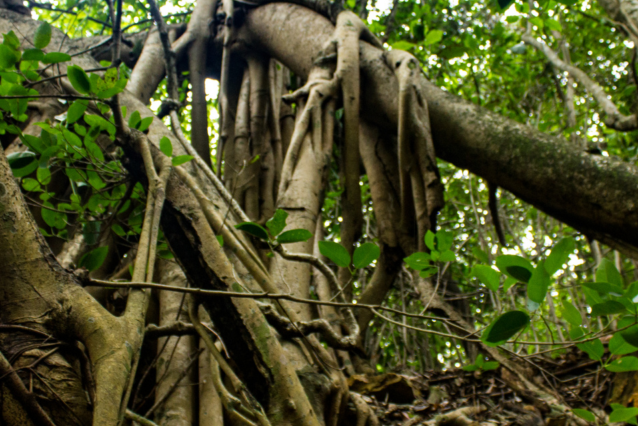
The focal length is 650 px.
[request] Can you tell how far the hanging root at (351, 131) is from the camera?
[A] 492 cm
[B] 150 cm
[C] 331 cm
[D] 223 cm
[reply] [D] 223 cm
